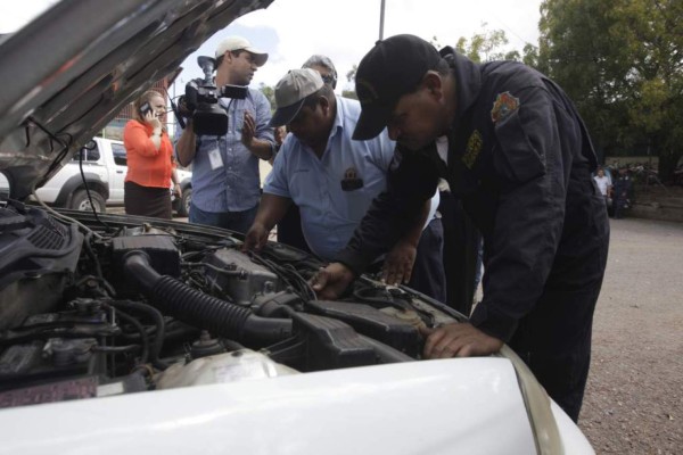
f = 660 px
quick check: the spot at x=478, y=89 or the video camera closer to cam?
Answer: The spot at x=478, y=89
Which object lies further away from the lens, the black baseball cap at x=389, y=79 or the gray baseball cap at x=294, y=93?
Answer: The gray baseball cap
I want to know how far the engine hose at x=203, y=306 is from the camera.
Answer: 1.53 m
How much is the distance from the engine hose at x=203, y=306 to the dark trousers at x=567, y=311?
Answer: 0.99 m
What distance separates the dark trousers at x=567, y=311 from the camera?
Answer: 1.84 m
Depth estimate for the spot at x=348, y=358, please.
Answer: 1.26 m
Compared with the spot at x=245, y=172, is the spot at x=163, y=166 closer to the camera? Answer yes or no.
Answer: No
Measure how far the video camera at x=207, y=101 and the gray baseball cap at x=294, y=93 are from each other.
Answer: 0.47 m
